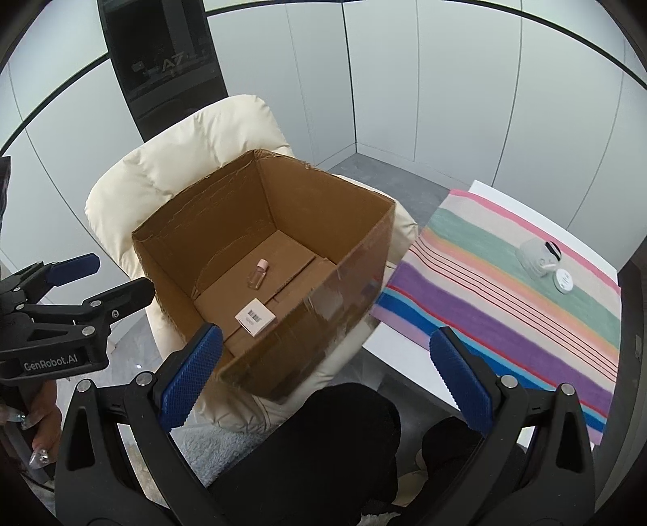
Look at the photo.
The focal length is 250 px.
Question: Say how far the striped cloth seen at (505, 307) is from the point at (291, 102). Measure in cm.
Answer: Close to 116.6 centimetres.

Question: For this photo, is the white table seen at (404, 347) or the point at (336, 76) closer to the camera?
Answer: Pretty sure it's the white table seen at (404, 347).

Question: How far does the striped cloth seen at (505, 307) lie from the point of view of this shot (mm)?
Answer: Roughly 353 millimetres.

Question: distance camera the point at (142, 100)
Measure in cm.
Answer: That's 55.5 centimetres.

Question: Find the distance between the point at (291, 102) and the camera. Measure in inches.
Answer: 40.4 inches from the camera.

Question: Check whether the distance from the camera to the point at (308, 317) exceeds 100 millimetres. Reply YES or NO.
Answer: YES.

